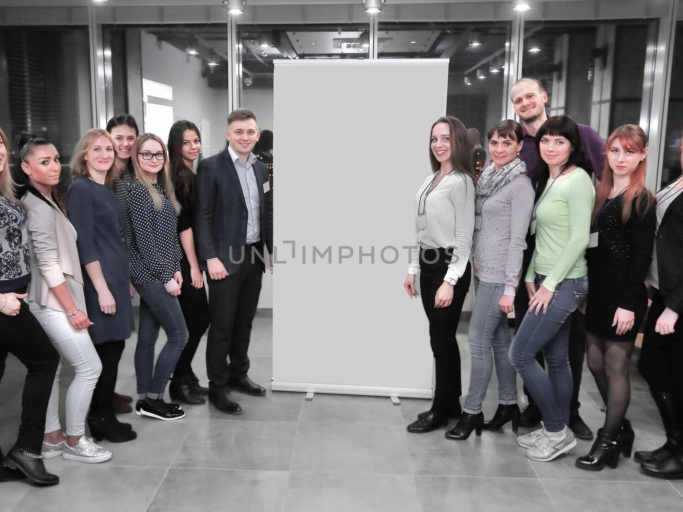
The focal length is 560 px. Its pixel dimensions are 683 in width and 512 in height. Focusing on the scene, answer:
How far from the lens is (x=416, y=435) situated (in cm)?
286

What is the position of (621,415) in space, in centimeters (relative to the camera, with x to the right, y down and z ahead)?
(124, 71, 250)

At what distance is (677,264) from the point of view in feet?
7.46

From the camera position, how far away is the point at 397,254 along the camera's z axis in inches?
125

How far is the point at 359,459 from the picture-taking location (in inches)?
103

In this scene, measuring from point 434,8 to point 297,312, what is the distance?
3507mm

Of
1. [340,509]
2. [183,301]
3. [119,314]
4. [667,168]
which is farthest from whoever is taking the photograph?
[667,168]

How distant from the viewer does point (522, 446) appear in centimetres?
274

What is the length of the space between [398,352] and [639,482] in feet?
4.40

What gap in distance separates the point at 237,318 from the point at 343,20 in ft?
11.1

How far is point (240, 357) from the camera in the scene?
3436 mm

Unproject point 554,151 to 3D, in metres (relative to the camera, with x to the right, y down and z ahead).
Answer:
(0.91, -0.45, 2.40)

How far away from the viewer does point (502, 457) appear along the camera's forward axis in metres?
2.64

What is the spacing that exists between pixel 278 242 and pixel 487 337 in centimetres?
128

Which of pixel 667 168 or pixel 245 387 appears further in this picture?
pixel 667 168

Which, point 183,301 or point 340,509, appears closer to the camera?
point 340,509

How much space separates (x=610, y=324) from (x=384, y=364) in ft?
4.30

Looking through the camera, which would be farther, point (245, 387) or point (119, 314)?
point (245, 387)

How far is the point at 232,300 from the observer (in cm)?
316

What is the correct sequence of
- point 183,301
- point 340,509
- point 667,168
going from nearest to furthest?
1. point 340,509
2. point 183,301
3. point 667,168

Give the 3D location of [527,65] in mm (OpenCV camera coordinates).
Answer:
(1765, -1804, 5318)

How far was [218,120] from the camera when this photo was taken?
558 centimetres

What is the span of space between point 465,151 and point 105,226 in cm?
170
